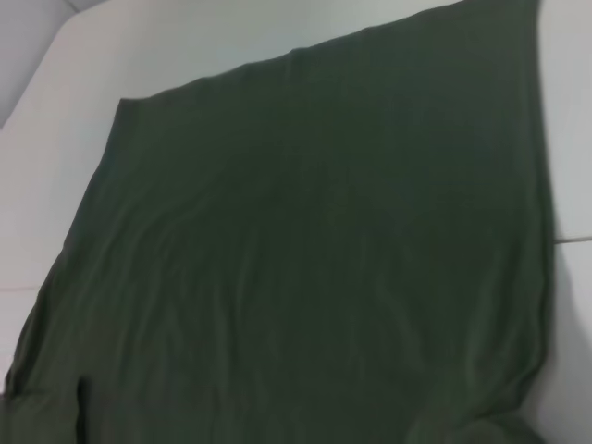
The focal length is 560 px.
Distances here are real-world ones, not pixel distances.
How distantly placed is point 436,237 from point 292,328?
128 millimetres

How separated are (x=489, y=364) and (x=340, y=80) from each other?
1.094ft

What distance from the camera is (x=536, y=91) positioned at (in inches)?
17.42

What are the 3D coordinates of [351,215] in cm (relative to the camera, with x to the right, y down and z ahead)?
(4.2, -0.7, 46.1)

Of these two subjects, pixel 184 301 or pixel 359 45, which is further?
pixel 359 45

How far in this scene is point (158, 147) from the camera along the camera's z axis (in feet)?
2.192

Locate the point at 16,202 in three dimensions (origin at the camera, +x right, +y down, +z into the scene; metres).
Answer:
(-0.387, -0.029, 0.768)

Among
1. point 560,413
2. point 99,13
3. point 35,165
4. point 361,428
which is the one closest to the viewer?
point 560,413

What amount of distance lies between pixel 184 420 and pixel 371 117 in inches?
12.01

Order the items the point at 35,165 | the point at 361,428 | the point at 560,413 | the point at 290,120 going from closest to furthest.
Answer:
the point at 560,413, the point at 361,428, the point at 290,120, the point at 35,165

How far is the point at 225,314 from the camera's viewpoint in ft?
1.544

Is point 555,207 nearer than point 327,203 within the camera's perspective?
Yes

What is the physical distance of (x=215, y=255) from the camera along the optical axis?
516 millimetres

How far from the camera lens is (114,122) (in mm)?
755

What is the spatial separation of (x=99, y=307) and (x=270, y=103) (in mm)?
275

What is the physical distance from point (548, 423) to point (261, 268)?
249 mm

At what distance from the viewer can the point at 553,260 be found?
0.357 m

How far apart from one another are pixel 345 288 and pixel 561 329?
0.494 ft

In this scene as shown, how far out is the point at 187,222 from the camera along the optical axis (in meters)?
0.563

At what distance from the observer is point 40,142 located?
83.4 cm

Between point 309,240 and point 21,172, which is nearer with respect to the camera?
point 309,240

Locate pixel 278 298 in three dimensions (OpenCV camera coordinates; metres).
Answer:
(-0.018, 0.061, 0.451)

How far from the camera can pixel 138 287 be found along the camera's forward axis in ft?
1.793
